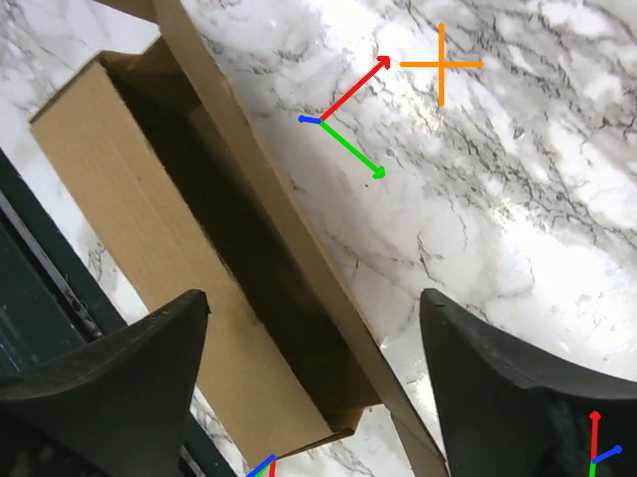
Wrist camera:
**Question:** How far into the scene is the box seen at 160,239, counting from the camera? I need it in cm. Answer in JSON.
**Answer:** {"value_cm": 17.8}

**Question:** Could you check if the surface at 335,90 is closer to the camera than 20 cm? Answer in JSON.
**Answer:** {"value": false}

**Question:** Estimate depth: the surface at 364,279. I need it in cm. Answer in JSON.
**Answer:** {"value_cm": 26.5}

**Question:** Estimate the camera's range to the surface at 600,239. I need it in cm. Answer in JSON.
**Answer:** {"value_cm": 23.1}

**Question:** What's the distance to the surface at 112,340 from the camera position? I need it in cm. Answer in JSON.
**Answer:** {"value_cm": 10.0}

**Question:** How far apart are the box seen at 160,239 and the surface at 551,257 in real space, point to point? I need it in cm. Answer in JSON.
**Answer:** {"value_cm": 20.1}

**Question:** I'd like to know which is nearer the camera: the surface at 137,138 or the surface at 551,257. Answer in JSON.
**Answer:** {"value": "surface at 137,138"}

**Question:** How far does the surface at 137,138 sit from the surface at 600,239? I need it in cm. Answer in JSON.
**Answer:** {"value_cm": 23.3}

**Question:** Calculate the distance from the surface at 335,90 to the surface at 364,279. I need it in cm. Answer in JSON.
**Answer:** {"value_cm": 11.3}

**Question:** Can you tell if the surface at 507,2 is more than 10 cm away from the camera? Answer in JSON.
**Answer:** {"value": true}

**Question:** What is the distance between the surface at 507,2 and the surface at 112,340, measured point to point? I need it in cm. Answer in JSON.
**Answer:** {"value_cm": 24.7}

